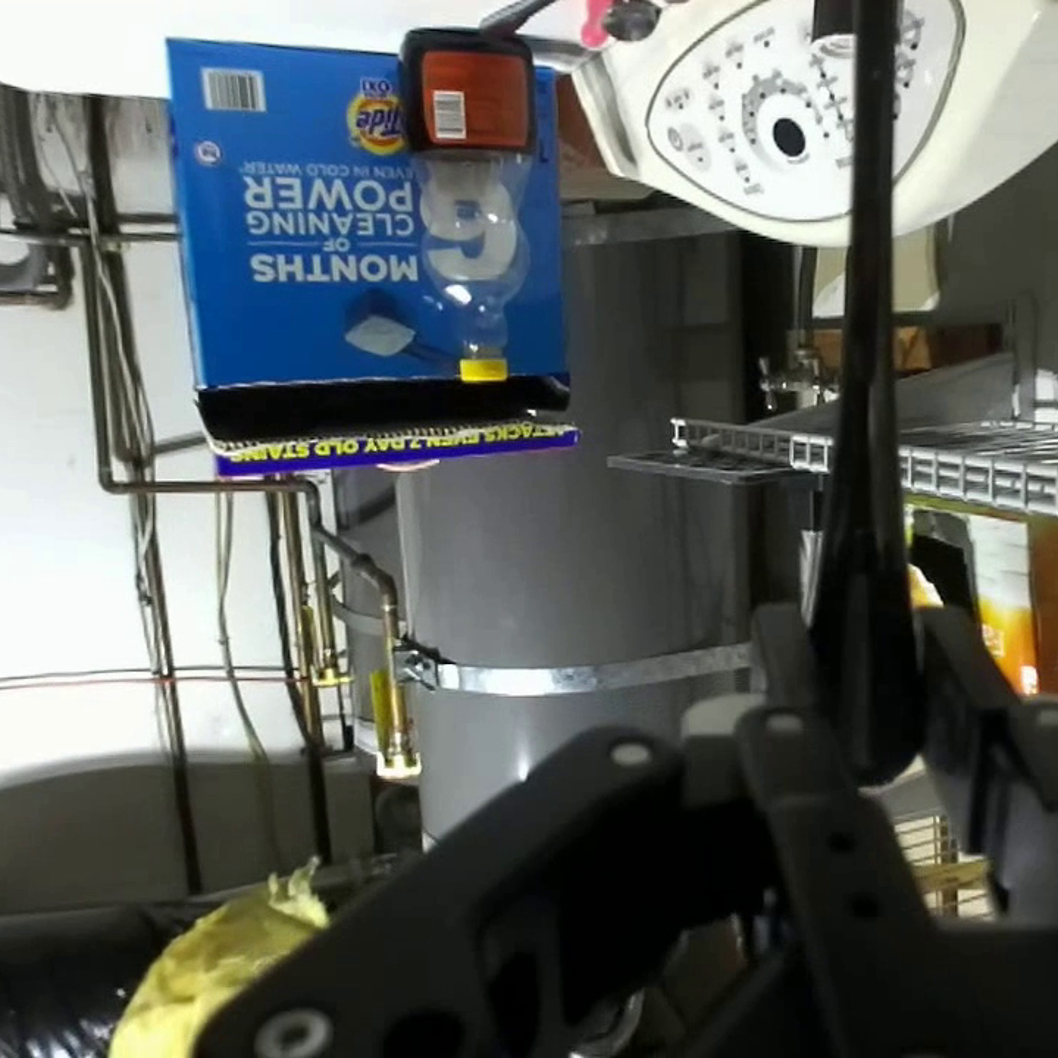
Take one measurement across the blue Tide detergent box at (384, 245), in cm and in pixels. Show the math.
Physical size ≈ 29.1 cm
Opposite edges: (183, 259), (560, 234)
Size in pixels = sqrt((560 - 183)^2 + (259 - 234)^2) = 378 px
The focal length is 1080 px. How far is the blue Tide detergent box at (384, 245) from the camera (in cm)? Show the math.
Depth = focal length * physical size / size in pixels = 1080 * 29.1 / 378 = 83.1 cm
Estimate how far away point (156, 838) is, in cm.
232.6
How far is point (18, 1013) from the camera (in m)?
1.642
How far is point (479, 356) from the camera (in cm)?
88.4
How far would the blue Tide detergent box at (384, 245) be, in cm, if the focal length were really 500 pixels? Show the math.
Depth = focal length * physical size / size in pixels = 500 * 29.1 / 378 = 38.5 cm
